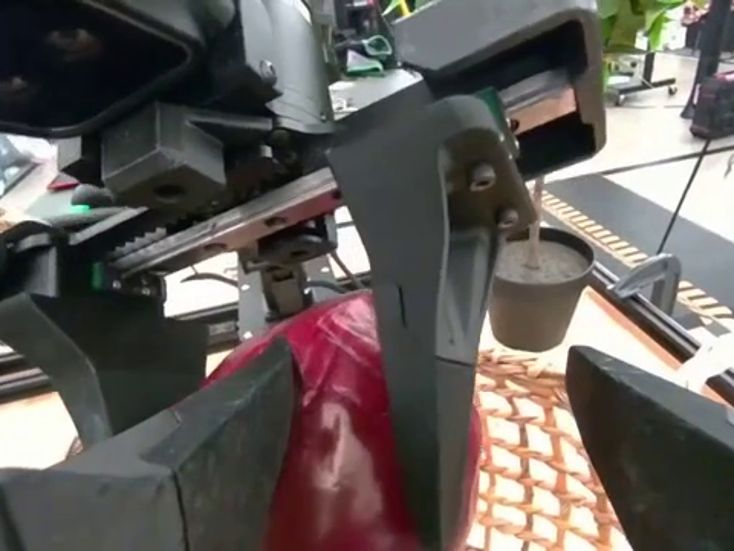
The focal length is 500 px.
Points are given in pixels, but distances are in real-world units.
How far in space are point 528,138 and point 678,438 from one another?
79 millimetres

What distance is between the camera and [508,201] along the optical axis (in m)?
0.107

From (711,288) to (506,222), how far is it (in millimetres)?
2205

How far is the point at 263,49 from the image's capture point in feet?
0.374

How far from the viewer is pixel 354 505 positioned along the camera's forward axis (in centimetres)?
10.1

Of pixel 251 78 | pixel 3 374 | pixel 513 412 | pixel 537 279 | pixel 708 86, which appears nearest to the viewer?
pixel 251 78

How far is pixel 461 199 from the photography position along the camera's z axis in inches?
4.15

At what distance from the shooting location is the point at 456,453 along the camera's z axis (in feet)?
0.326

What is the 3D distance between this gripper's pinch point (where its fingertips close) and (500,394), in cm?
18.6

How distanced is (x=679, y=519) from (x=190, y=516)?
68 mm

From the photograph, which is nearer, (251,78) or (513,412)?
(251,78)

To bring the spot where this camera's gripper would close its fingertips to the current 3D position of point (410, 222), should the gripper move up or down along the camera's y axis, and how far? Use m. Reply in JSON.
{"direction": "up", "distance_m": 0.030}

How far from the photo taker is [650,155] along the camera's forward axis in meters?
3.115

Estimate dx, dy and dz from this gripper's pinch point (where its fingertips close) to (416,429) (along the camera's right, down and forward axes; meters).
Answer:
(-0.006, 0.011, -0.011)

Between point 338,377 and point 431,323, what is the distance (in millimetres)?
26

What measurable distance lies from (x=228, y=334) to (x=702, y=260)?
2158mm

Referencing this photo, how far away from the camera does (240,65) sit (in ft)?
0.355

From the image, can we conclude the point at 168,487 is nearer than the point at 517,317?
Yes

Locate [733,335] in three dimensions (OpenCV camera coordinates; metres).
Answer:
(0.143, 0.024, 0.186)

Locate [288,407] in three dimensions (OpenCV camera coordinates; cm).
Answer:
(-1.5, 2.6, 9.9)

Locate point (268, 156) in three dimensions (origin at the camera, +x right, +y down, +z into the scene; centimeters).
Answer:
(-2.3, -2.8, 11.8)

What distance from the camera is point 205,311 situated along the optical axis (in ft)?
2.071

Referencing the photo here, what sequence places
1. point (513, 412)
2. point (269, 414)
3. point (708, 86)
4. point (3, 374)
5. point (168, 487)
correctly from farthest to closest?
point (708, 86), point (3, 374), point (513, 412), point (269, 414), point (168, 487)

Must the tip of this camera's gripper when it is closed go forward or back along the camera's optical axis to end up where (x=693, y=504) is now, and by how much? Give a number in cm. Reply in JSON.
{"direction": "back", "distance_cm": 4.2}

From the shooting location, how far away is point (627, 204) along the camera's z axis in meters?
2.565

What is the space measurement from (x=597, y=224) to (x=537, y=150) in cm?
255.1

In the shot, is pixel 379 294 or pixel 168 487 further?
pixel 379 294
